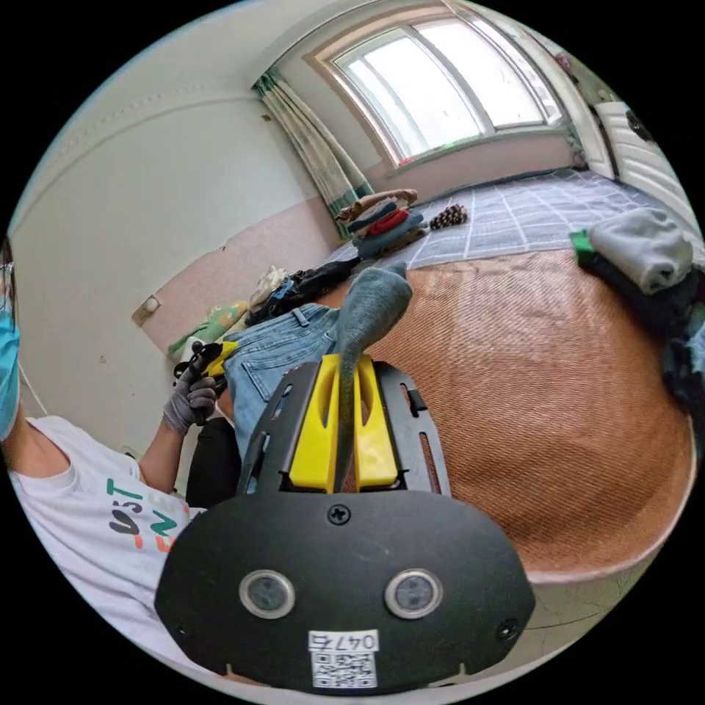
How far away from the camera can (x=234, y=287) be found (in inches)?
74.33

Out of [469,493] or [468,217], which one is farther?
[468,217]

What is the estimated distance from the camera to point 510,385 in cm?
34.3

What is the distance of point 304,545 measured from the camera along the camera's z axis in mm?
39

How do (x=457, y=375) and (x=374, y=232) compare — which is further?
(x=374, y=232)

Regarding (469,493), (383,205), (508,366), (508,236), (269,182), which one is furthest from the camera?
(269,182)

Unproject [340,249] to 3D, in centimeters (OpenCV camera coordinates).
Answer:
(-20.6, -151.1, 256.8)

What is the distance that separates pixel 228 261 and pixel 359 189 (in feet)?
6.468

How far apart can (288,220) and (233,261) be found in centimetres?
97.7

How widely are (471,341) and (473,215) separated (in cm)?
133.2

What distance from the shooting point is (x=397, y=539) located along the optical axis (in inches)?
1.60

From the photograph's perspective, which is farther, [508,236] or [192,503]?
[508,236]

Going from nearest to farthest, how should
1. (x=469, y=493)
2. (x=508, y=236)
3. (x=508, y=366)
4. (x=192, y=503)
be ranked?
1. (x=469, y=493)
2. (x=508, y=366)
3. (x=192, y=503)
4. (x=508, y=236)

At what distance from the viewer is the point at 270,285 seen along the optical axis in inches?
52.33

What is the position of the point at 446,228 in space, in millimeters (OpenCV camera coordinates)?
(611, -894, 1159)

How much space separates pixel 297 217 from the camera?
235.4 centimetres

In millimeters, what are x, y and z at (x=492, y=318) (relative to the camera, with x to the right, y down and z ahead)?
(370, -117, 485)

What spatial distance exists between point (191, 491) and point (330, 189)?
3.511 metres

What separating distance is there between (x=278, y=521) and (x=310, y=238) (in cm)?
310.4

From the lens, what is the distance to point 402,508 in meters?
0.048

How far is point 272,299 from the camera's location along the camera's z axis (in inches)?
50.61

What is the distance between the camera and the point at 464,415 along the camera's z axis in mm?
360

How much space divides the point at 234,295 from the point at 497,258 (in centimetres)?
223.2
